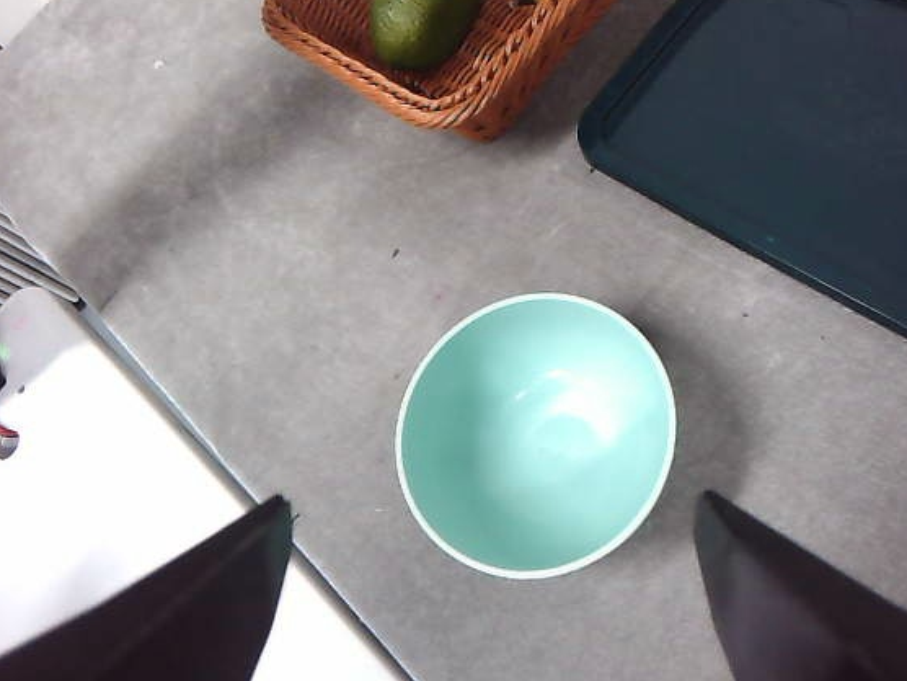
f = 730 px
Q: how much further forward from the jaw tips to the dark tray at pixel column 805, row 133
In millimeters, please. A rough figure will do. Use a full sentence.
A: The gripper's remaining advance to be level with the dark tray is 274 millimetres.
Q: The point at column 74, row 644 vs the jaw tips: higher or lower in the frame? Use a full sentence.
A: The point at column 74, row 644 is lower in the frame.
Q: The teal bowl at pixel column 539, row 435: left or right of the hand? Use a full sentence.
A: For alignment with the teal bowl, the direction of travel is right.
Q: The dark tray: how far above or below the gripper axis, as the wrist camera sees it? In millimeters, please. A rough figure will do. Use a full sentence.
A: To line the gripper up with the dark tray in its own frame, it must move 36 millimetres up.
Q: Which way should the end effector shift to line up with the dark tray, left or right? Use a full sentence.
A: Aligning the TCP with the dark tray requires a shift to the right.
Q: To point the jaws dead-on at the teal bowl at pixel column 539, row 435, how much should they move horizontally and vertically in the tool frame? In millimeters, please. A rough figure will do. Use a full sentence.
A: In the end effector's frame, pointing the fingers straight at the teal bowl at pixel column 539, row 435 calls for a shift of 22 millimetres right and 99 millimetres down.
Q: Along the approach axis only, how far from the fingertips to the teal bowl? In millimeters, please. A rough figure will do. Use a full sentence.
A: The approach-axis offset between the TCP and the teal bowl is 210 millimetres.
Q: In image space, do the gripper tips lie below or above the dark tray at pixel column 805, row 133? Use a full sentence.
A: The gripper tips appear below the dark tray at pixel column 805, row 133 in the frame.
